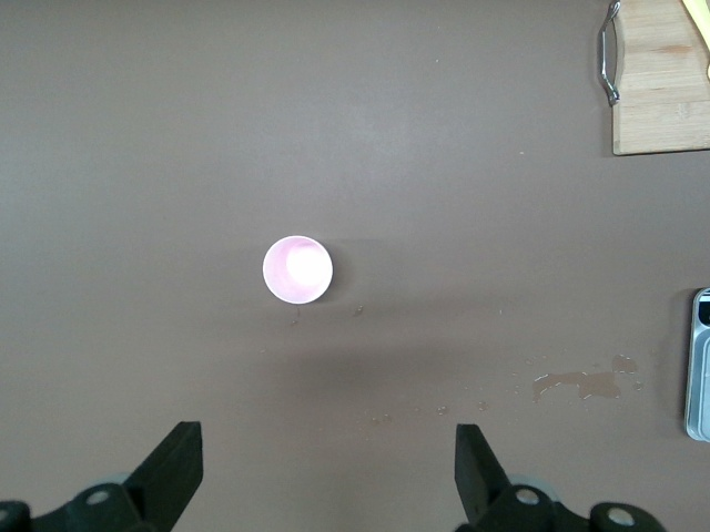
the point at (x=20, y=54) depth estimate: 20.7 inches.
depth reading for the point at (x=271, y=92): 20.8 inches.
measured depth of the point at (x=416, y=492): 23.5 inches.
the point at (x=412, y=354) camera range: 22.4 inches.
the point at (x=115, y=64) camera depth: 20.7 inches.
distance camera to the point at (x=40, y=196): 21.7 inches.
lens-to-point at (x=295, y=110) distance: 20.9 inches.
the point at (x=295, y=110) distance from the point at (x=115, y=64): 9.0 inches.
